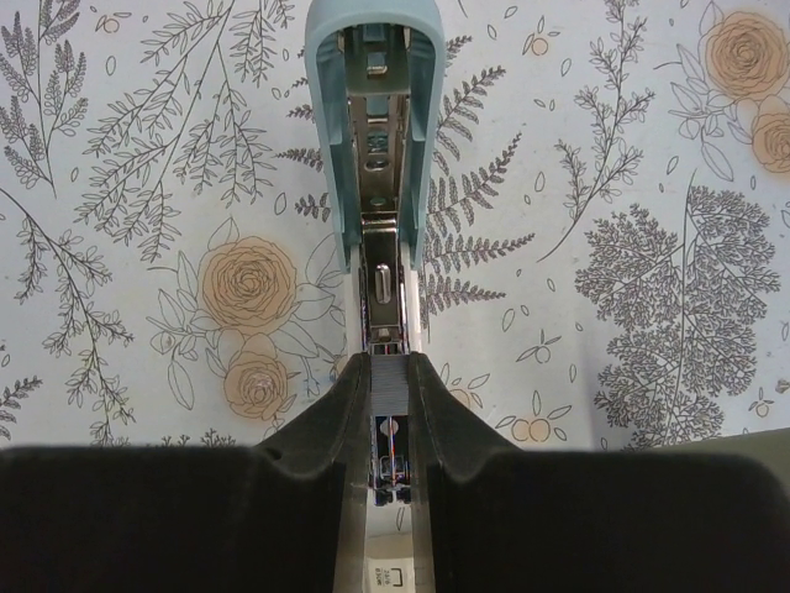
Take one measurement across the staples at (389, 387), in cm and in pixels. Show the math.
True span ≈ 1.9 cm
Edge pixels: (388, 354), (390, 415)
Span in the image = √((390 − 388)² + (415 − 354)²) = 61 px
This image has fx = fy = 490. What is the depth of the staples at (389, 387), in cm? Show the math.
Depth = focal length × true span ÷ span in the image = 490 × 1.9 ÷ 61 = 15.3 cm
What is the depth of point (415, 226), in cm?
15.5
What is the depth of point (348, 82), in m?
0.106
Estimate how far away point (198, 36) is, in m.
0.199
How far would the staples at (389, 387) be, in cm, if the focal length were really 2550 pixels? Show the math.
Depth = focal length × true span ÷ span in the image = 2550 × 1.9 ÷ 61 = 79.4 cm
